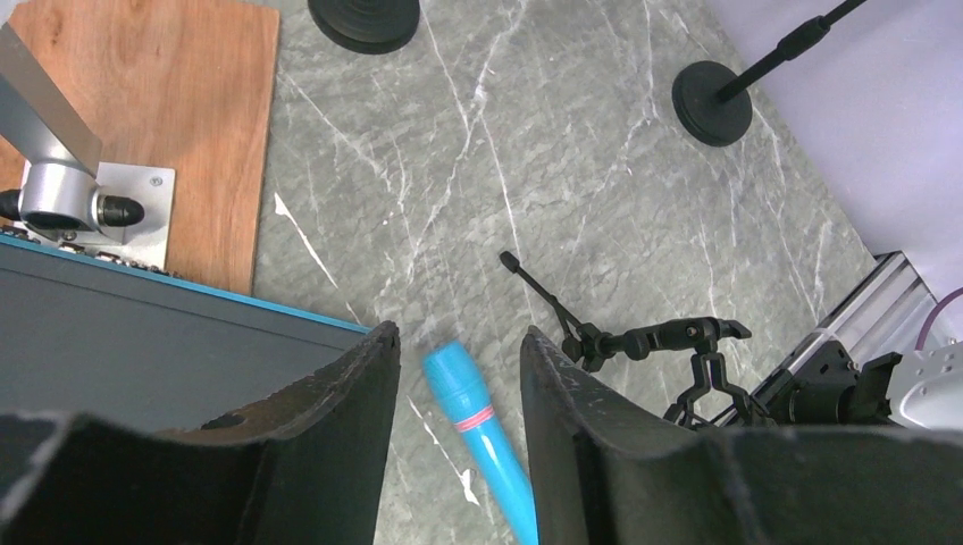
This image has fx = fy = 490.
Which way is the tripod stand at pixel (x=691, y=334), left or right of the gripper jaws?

Right.

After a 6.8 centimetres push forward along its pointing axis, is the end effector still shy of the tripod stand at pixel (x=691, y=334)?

Yes.

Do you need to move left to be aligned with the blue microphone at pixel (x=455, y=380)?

Yes.

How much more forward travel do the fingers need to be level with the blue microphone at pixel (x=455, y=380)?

10.6 centimetres.

